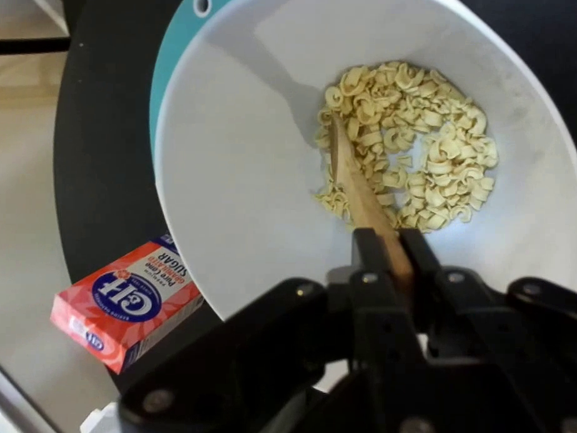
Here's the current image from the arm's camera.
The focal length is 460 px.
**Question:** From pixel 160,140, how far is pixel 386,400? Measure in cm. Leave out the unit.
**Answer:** 30.2

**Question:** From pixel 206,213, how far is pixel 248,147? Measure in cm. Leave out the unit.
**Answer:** 7.0

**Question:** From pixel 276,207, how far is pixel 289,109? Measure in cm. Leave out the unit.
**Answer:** 9.0

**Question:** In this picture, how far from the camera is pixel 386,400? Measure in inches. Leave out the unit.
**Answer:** 2.9

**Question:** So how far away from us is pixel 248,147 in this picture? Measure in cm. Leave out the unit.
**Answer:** 40.2

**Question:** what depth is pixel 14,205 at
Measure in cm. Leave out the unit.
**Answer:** 100.0

